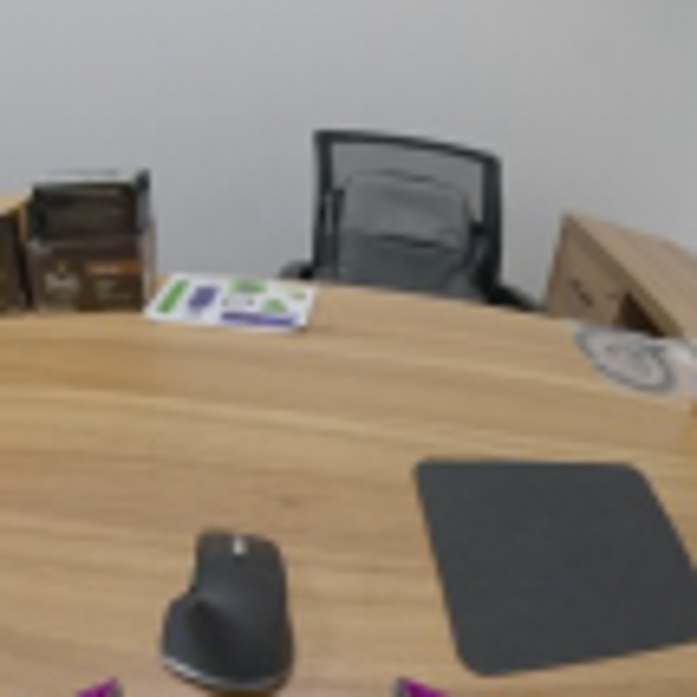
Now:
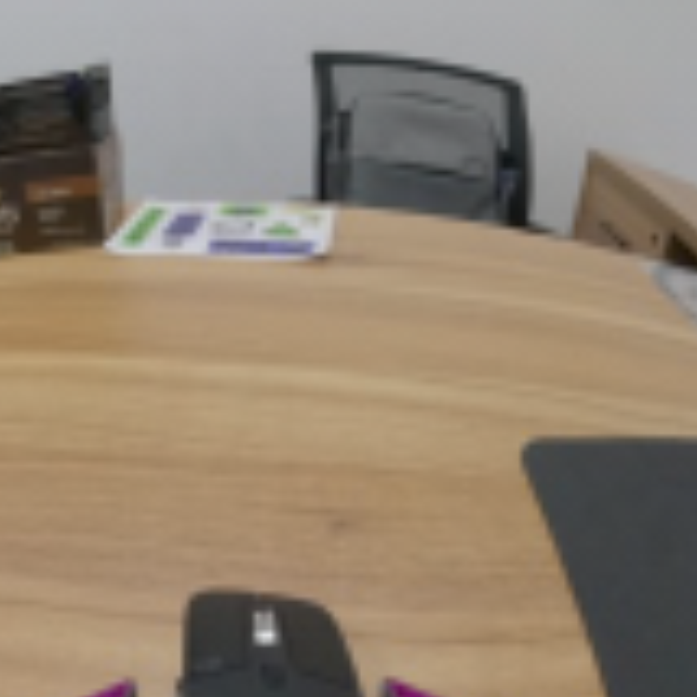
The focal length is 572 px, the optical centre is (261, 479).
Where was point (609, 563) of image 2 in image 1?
[462, 535]
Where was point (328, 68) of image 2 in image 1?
[329, 145]
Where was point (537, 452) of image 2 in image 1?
[426, 468]
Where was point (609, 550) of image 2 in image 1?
[464, 527]
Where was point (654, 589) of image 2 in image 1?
[495, 553]
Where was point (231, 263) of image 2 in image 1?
[236, 333]
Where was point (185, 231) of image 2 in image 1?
[203, 302]
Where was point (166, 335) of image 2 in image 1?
[188, 384]
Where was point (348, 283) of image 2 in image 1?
[317, 350]
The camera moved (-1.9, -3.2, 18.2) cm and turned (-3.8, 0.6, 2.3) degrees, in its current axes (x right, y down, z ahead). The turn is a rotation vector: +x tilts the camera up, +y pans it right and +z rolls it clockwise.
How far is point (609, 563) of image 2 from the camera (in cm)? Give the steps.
In image 1: (462, 535)
Lens distortion: too large to triangulate
Estimated depth ≈ 23.9 cm
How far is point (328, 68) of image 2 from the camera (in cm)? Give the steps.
In image 1: (329, 145)
Lens distortion: too large to triangulate
Estimated depth ≈ 83.7 cm
